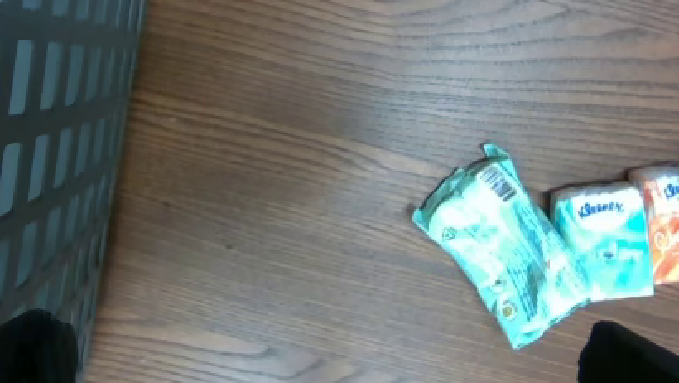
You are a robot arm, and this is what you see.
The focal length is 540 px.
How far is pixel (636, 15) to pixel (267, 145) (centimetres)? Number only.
27
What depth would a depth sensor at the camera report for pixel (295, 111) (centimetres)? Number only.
37
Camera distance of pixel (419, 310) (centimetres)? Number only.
40
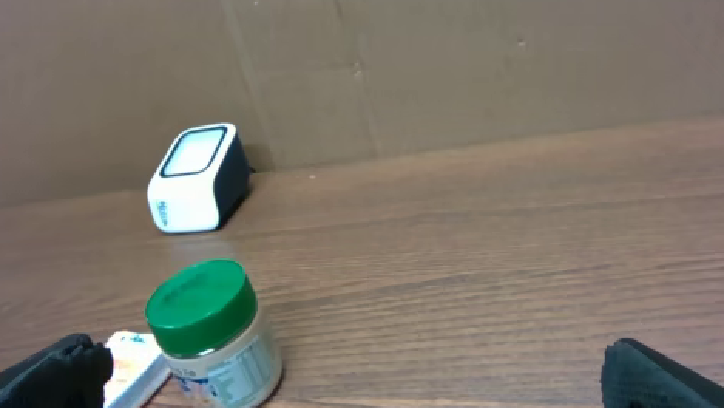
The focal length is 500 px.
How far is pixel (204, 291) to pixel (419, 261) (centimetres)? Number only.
19
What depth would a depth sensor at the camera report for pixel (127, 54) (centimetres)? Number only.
67
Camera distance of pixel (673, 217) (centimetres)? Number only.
41
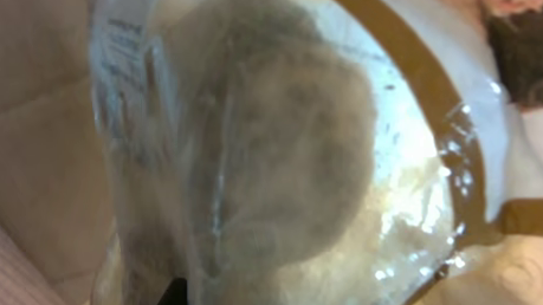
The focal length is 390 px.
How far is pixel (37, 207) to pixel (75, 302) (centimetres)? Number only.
10
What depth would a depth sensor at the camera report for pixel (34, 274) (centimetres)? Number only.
30
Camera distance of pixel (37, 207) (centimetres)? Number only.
29
